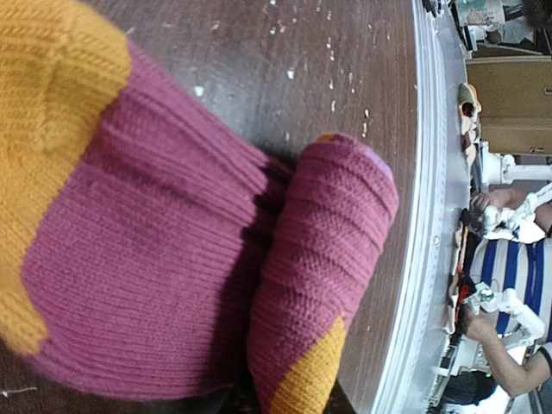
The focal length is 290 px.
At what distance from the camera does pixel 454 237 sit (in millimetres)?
427

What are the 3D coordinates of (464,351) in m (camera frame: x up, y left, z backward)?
(-0.447, -0.596, -0.760)

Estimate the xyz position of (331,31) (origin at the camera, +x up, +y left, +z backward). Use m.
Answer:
(0.087, -0.023, -0.118)

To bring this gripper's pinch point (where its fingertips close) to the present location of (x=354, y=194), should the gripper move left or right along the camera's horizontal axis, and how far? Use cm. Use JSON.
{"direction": "right", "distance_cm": 1.8}

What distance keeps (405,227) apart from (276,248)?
16.7cm

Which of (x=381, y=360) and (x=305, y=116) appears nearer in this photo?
(x=305, y=116)

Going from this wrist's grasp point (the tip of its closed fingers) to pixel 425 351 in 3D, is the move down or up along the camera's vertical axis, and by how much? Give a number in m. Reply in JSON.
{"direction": "down", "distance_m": 0.144}

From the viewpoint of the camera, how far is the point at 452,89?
0.389m

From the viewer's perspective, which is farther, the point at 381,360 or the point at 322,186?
the point at 381,360

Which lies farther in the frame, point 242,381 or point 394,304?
point 394,304

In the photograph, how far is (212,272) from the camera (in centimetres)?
7.1

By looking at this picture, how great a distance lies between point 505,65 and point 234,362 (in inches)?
122.76

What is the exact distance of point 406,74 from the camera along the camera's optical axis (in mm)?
207

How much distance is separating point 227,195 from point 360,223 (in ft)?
0.118

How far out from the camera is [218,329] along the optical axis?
0.074m

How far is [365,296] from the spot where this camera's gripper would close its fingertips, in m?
0.085

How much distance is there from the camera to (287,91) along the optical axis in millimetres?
98

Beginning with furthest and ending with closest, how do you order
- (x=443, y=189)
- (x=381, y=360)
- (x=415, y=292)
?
(x=443, y=189) > (x=415, y=292) > (x=381, y=360)

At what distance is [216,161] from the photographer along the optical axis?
66 millimetres

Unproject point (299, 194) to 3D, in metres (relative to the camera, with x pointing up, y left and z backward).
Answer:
(0.006, -0.004, -0.078)

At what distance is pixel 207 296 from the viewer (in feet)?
0.232

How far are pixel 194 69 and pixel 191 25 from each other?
1.4 centimetres

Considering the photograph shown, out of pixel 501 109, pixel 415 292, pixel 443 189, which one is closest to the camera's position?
pixel 415 292

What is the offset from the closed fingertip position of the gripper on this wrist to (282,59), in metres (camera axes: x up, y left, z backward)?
(0.109, 0.002, -0.001)

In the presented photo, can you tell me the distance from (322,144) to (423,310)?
28.2 centimetres

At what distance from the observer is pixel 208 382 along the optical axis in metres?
0.073

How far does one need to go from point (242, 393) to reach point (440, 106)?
355 millimetres
